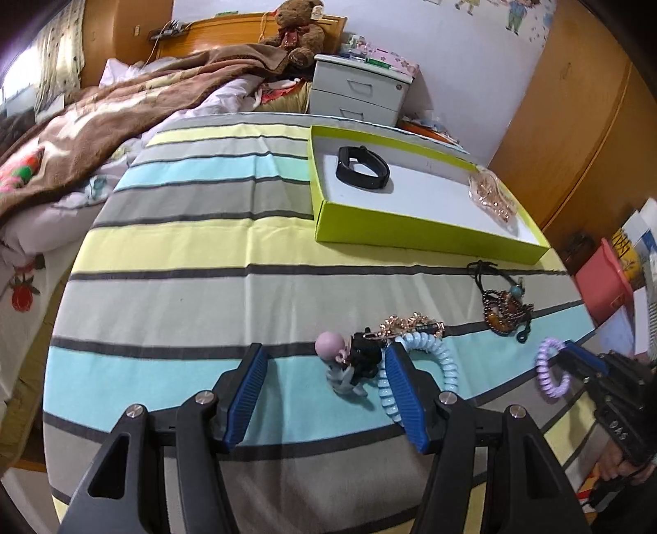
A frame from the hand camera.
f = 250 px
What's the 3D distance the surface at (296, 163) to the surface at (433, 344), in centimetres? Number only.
20.7

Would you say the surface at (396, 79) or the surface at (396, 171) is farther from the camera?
surface at (396, 79)

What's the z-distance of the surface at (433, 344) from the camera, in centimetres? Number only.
13.6

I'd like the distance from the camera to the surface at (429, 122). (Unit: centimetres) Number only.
106.5

